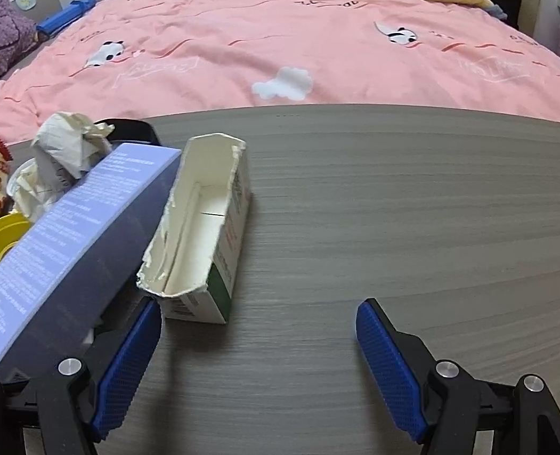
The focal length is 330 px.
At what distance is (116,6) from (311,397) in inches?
50.51

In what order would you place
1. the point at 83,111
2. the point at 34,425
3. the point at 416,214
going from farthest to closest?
the point at 83,111 → the point at 416,214 → the point at 34,425

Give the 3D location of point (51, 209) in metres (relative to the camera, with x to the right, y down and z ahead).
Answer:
(-0.108, -0.008, 0.128)

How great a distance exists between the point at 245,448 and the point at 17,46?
1570 mm

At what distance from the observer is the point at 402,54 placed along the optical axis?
41.8cm

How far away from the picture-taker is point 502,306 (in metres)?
0.132

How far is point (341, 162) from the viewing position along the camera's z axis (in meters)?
0.192

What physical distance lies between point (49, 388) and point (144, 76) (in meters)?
0.479

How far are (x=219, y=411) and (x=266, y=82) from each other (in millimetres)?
362

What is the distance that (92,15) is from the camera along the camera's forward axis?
833 millimetres

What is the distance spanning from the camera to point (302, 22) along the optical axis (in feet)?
1.633

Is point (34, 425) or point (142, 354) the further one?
point (142, 354)

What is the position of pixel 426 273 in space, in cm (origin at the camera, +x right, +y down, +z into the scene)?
(7.1, 2.2, 14.6)

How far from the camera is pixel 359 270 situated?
149mm

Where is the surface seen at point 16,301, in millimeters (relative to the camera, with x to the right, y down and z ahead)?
(-97, 29, 91)

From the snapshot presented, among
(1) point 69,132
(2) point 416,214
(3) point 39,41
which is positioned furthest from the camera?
(3) point 39,41

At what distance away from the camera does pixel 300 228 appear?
0.541 feet

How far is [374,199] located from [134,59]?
0.511 meters

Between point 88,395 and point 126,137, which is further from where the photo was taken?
point 126,137

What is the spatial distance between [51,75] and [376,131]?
686 mm

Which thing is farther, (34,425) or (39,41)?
(39,41)

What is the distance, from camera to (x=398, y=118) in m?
0.217

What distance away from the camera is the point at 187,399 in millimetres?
116
